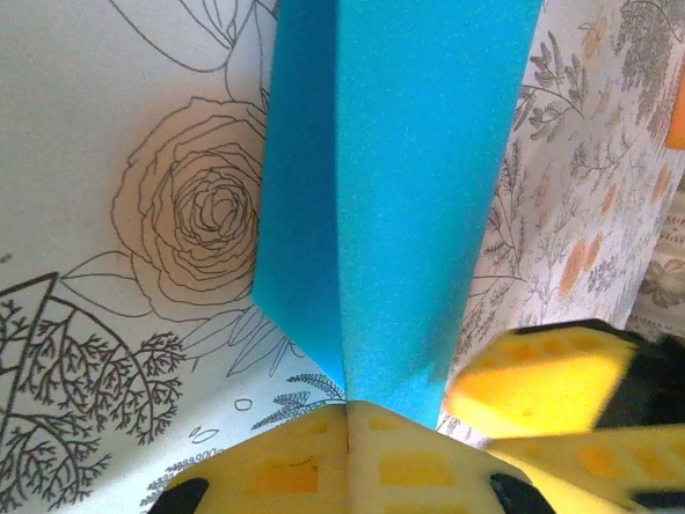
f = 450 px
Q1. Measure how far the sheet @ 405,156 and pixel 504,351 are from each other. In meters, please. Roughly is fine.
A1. 0.09m

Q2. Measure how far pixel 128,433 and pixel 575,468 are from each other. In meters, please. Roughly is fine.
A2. 0.10m

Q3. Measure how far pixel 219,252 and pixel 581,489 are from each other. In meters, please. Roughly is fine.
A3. 0.10m

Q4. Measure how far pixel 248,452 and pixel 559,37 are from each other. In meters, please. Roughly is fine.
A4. 0.17m

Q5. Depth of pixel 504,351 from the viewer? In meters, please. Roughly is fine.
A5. 0.16m

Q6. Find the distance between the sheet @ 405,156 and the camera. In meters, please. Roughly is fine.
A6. 0.10m

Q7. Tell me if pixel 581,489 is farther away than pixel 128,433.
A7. yep

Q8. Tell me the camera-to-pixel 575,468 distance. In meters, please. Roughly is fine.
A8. 0.11m

